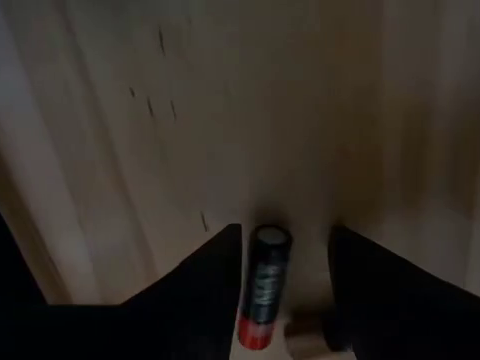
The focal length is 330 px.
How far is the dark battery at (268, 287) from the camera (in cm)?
11.0
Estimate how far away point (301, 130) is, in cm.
8.7
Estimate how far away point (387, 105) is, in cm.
8.0
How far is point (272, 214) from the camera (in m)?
0.10
